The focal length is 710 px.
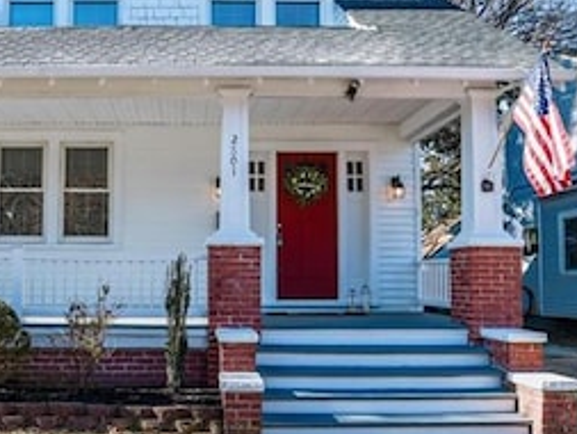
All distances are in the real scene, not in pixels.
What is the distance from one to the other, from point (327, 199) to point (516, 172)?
477 inches

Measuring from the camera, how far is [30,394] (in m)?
6.70

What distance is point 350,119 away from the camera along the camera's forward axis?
10.3m

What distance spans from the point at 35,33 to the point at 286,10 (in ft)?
11.7

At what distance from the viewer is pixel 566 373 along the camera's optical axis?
37.3 ft

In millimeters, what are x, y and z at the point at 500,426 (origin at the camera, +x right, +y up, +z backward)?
(1905, -1936, -6851)

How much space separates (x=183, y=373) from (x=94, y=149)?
4241 millimetres

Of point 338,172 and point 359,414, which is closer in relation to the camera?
point 359,414

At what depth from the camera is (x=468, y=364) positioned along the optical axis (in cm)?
769

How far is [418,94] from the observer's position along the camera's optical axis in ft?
26.9

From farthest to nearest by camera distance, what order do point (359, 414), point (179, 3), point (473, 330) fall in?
point (179, 3) > point (473, 330) > point (359, 414)

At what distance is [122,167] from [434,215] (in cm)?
2231

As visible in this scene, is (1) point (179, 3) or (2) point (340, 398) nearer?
(2) point (340, 398)

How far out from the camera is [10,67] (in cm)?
733

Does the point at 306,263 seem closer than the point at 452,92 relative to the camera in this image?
No

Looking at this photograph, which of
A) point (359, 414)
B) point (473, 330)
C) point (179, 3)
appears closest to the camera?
point (359, 414)

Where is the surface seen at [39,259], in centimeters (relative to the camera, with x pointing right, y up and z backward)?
(-317, -53, -861)

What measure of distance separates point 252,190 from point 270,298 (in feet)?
5.08

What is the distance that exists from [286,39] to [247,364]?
4.28 meters

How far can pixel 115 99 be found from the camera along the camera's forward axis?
8.43 metres

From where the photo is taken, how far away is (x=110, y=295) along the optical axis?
916 cm

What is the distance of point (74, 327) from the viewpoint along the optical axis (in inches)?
278

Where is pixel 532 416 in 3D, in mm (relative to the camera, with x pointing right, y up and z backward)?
(2196, -1855, -6910)
